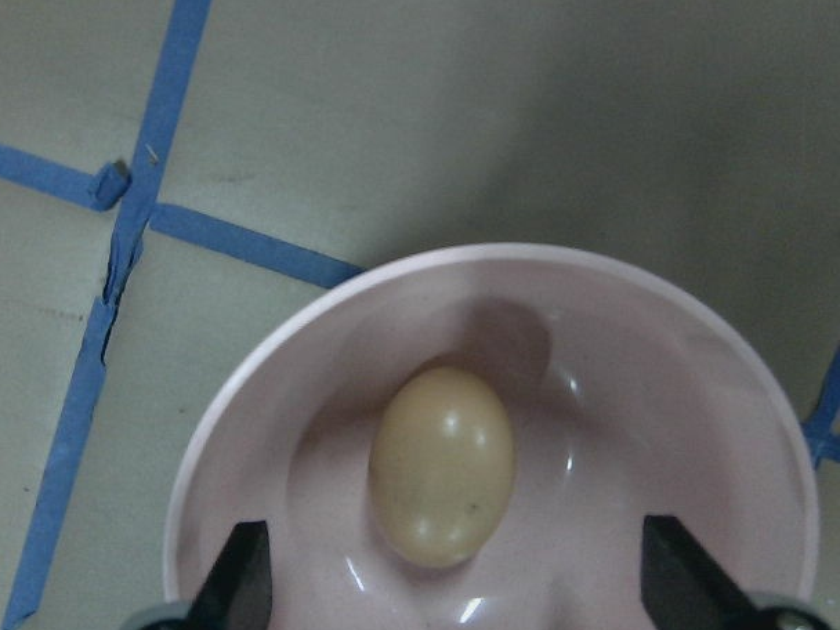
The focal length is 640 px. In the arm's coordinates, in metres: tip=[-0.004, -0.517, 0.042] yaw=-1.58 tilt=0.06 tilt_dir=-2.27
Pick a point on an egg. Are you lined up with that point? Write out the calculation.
Egg: pixel (442, 464)
Spot straight below the gripper: (445, 518)
Offset right in the image ≈ -0.001 m
Offset up in the image ≈ 0.014 m
Image right, in the arm's axes = (cos(yaw), sin(yaw)) = (cos(-1.58), sin(-1.58)) = (-0.009, -1.000)
Image up, in the arm's axes = (-sin(yaw), cos(yaw)) = (1.000, -0.009)
Move = offset right × image right + offset up × image up = -0.001 × (-0.009, -1.000) + 0.014 × (1.000, -0.009) = (0.014, 0.001) m
Target = tip + move = (-0.004, -0.517) + (0.014, 0.001) = (0.010, -0.516) m
Length of the move = √(0.014² + 0.001²) = 0.014 m
Lined up (within 0.02 m)? 0.014 < 0.02, so yes
